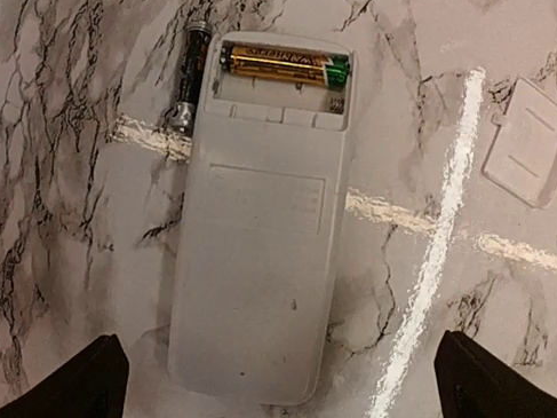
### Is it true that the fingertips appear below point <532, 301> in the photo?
Yes.

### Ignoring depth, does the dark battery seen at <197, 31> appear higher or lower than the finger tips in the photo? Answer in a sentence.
The dark battery seen at <197, 31> is higher in the photo.

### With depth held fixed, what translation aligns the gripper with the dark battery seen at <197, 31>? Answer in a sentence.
To line the gripper up with the dark battery seen at <197, 31>, it should move 0.032 m left and 0.075 m up.

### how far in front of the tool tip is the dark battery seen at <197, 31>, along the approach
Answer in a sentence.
The forward offset of the dark battery seen at <197, 31> from the gripper's fingertips along the approach axis is 0.083 m.

